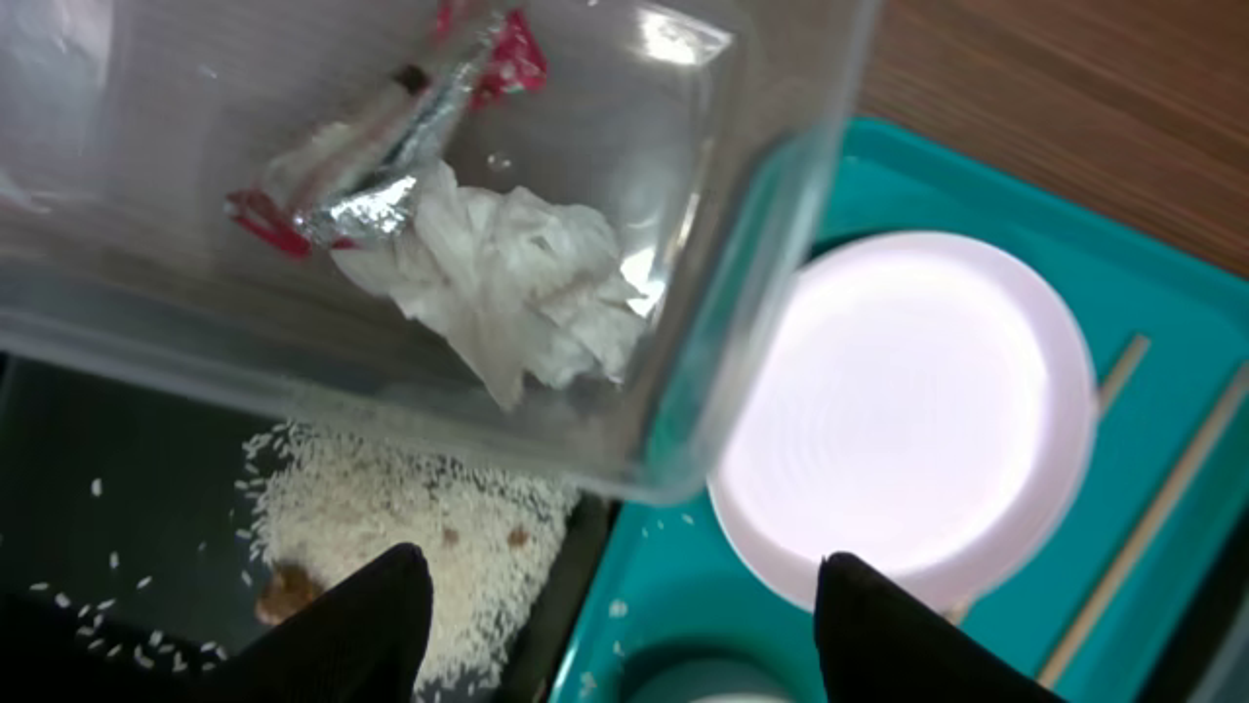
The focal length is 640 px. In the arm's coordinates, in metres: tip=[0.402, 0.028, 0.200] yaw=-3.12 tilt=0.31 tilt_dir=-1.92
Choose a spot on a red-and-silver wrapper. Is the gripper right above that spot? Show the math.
Red-and-silver wrapper: pixel (326, 198)
Spot straight below the gripper: (576, 369)
Error right in the image ≈ -0.085 m
Error up in the image ≈ 0.065 m
Image right, in the arm's axes = (cos(yaw), sin(yaw)) = (cos(-3.12), sin(-3.12)) = (-1.000, -0.022)
Image up, in the arm's axes = (-sin(yaw), cos(yaw)) = (0.022, -1.000)
Move = error right · image right + error up · image up = -0.085 · (-1.000, -0.022) + 0.065 · (0.022, -1.000) = (0.086, -0.063) m
Goal = tip + move = (0.402, 0.028) + (0.086, -0.063) = (0.488, -0.035) m
Length of the move = √(0.086² + (-0.063)²) = 0.107 m
Lined up (within 0.02 m)? 0.107 ≥ 0.02, so no
